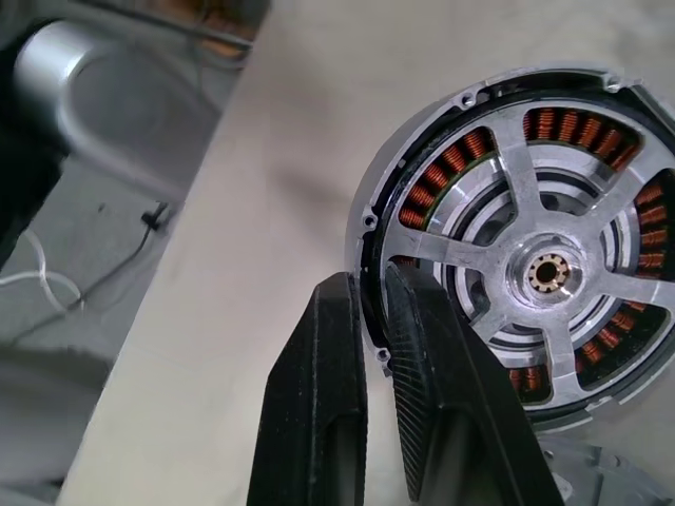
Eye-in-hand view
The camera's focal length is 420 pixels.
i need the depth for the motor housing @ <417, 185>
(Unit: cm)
The depth is 10.2 cm.
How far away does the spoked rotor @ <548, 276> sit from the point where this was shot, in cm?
About 10.1 cm from the camera.
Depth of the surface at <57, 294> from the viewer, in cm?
Looks like 84.9 cm.
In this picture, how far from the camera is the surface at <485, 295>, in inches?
Its depth is about 4.1 in.
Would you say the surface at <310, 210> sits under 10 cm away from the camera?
no
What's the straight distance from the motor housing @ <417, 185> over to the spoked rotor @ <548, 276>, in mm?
The distance is about 39 mm.
